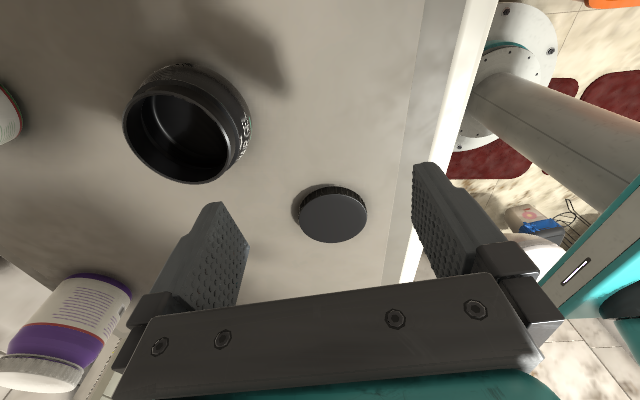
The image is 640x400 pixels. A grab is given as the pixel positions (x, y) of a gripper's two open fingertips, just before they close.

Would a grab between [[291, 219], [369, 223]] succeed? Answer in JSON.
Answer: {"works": true}

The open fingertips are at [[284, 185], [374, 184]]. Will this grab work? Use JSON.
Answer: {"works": false, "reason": "slips"}

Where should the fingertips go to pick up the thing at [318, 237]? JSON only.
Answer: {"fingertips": [[291, 217], [373, 209]]}

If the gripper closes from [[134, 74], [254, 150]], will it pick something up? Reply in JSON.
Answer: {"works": true}

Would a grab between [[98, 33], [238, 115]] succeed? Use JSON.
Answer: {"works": false, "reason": "finger_hits_object"}

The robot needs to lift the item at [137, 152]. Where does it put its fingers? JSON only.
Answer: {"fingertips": [[149, 69], [247, 154]]}

